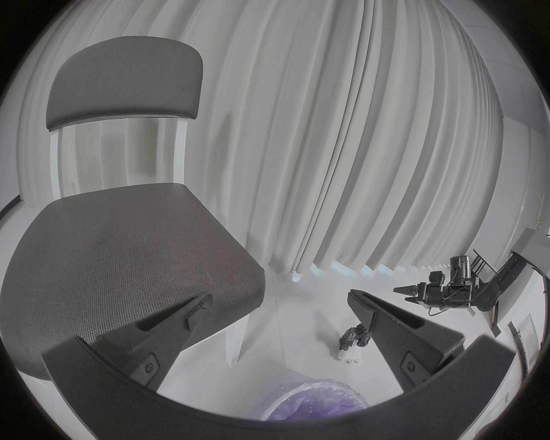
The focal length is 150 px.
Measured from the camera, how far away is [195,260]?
0.137 m

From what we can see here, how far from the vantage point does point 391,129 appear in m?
0.468

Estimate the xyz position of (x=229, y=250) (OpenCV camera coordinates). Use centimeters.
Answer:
(-5.2, 3.4, 16.5)

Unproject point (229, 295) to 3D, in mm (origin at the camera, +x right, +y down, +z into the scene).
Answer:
(-40, 64, 117)

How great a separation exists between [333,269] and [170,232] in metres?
0.901

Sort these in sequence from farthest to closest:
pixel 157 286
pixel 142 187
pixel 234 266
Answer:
1. pixel 142 187
2. pixel 234 266
3. pixel 157 286

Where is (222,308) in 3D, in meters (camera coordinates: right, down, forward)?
(-0.044, 0.072, 0.107)

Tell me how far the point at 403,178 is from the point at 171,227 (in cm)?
89.8

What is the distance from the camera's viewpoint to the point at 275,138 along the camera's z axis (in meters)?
0.504

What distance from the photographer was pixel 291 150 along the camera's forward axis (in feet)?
1.530

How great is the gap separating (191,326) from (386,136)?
77.8cm

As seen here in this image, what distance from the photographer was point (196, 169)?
0.541 meters

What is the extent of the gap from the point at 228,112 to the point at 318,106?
324 millimetres

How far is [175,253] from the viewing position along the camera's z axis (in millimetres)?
136

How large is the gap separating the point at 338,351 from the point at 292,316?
0.232m

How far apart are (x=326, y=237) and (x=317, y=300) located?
0.310 m

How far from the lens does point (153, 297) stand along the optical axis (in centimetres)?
8.8

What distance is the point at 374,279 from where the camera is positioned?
33.22 inches

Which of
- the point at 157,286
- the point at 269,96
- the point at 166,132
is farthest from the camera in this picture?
the point at 269,96

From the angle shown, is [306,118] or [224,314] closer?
[224,314]

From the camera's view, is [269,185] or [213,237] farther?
[269,185]

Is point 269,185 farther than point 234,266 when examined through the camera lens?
Yes

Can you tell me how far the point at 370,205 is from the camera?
2.214 feet
